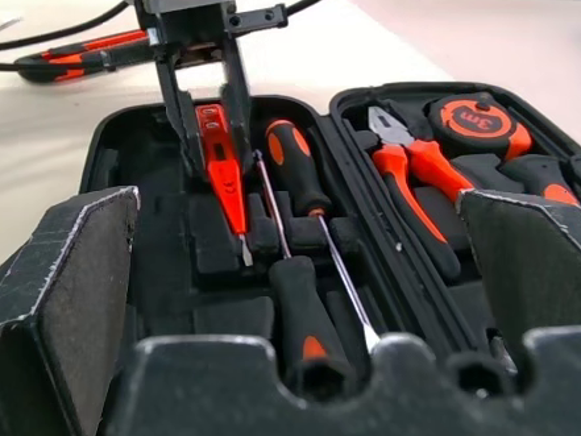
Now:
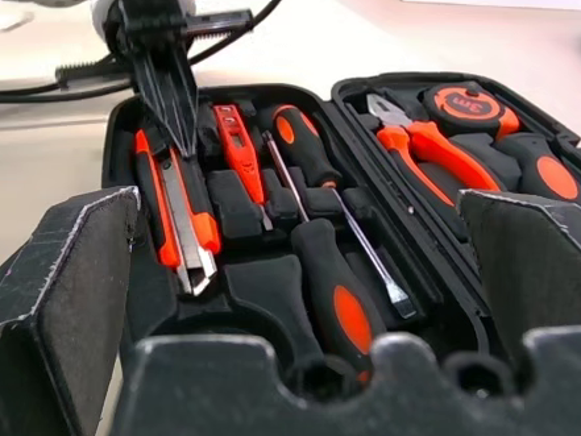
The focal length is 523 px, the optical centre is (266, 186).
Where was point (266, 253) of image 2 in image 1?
[244, 289]
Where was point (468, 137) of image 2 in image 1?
[473, 159]
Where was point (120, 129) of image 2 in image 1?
[102, 147]
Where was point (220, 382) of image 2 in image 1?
on the gripper
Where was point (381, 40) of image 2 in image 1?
[385, 37]
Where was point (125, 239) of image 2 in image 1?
on the gripper
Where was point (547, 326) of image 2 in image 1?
on the gripper
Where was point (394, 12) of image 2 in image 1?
[401, 5]
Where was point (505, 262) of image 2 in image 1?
on the gripper
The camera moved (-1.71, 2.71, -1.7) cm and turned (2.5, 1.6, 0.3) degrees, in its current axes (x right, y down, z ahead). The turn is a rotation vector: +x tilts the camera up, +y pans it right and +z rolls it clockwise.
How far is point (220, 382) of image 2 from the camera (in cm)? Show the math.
In image 1: it moves with the camera, so can't triangulate
Estimated depth ≈ 4.5 cm
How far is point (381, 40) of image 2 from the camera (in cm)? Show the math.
In image 1: (385, 37)
Lens distortion: small
Without the rotation = (385, 37) rotated by (-2.5, -1.6, -0.3) degrees = (368, 62)
Parallax in y = 62 − 40 = 22 px
Pixels from centre = 62 − 186 = -124 px
Depth = (focal length × move down − pixels from centre × move ahead) ÷ parallax = (523 × 2.71 − (-124) × (-1.7)) ÷ 22 = (1417.33 − 210.8) ÷ 22 = 1206.53 ÷ 22 = 54.8 cm
